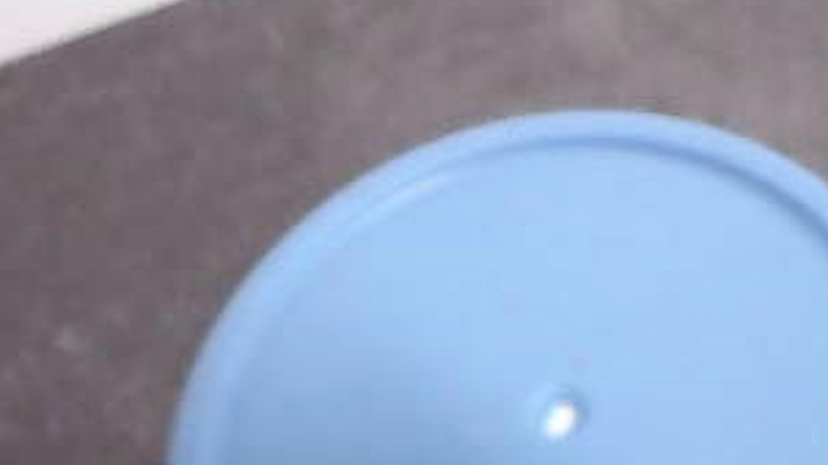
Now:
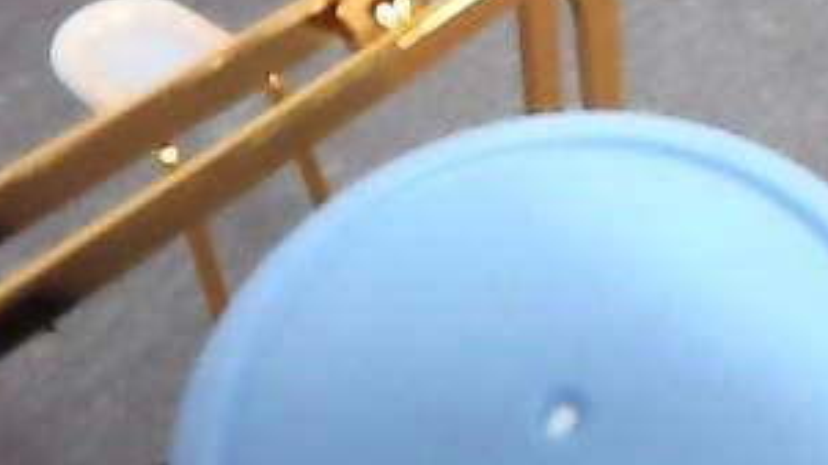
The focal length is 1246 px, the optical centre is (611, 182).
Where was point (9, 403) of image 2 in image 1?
out of view
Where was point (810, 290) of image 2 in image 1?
moved
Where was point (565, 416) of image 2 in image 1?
moved
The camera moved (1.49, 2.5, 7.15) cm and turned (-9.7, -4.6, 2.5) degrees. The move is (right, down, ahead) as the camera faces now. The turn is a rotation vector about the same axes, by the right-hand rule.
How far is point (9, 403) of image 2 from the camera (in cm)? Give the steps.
Match in image 1: out of view, so can't triangulate
Estimated depth ≈ 30.9 cm
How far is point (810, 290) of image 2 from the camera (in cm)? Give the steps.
Match in image 1: it moved, so can't triangulate
Estimated depth ≈ 9.4 cm
